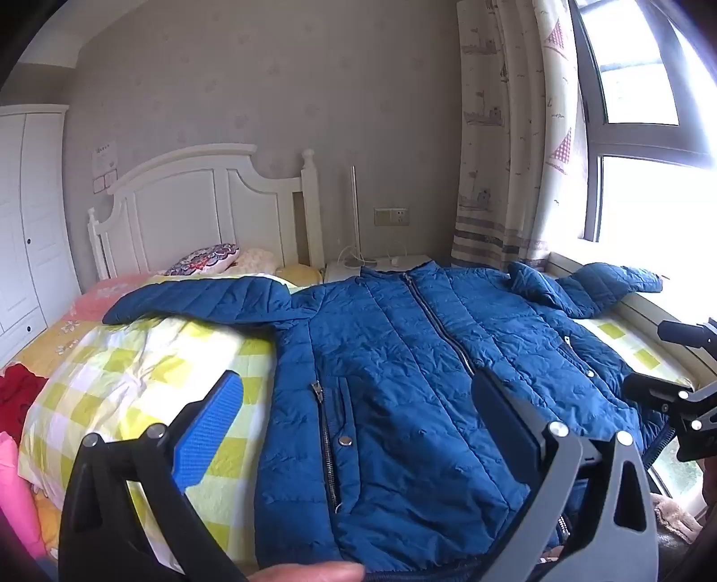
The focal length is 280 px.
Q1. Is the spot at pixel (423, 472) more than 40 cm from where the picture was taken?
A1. no

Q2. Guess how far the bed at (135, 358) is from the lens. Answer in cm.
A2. 33.8

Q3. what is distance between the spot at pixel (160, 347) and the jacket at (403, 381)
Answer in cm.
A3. 38.3

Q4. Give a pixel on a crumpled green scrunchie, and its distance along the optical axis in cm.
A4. not in the image

